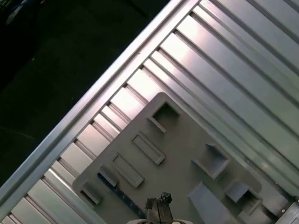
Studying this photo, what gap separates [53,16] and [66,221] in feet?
3.777

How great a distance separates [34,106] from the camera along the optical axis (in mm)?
1151

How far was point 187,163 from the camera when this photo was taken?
35.0cm

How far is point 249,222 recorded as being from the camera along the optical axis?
13.90 inches

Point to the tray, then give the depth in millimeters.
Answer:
(182, 145), 352 millimeters

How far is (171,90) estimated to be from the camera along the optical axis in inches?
14.36

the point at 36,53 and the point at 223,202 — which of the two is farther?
the point at 36,53

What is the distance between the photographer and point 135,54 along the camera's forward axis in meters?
0.369

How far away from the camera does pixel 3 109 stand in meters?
1.152

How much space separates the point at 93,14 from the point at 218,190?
3.695ft

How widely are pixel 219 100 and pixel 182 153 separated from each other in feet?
0.334

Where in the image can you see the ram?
(122,193)

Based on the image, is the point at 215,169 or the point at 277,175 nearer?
the point at 215,169

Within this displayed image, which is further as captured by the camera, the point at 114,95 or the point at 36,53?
the point at 36,53

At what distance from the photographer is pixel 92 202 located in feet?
1.071

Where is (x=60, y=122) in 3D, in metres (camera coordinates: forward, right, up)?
(0.360, -0.144, -0.017)

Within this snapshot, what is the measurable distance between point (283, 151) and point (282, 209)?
0.296 ft

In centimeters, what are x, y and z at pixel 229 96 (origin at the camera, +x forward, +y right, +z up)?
(36.3, 12.6, 2.5)

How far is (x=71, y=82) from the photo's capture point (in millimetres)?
1157
